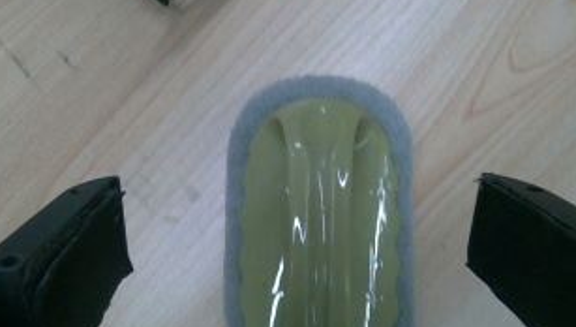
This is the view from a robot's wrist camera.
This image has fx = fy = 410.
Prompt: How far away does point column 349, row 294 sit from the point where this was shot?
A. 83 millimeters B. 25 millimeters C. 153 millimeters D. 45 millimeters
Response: C. 153 millimeters

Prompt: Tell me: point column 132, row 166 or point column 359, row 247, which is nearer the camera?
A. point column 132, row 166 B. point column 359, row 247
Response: B. point column 359, row 247

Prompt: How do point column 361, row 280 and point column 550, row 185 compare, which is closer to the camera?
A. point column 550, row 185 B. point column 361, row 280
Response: B. point column 361, row 280

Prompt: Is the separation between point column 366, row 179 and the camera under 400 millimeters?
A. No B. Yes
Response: B. Yes

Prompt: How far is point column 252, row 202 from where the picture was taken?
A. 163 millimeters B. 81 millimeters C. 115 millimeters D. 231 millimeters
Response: A. 163 millimeters

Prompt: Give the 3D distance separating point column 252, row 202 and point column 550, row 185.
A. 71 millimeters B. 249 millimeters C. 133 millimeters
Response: C. 133 millimeters

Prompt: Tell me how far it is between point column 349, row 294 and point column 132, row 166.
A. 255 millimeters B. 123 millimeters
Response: B. 123 millimeters

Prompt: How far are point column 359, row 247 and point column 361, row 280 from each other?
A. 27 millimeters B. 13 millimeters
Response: B. 13 millimeters

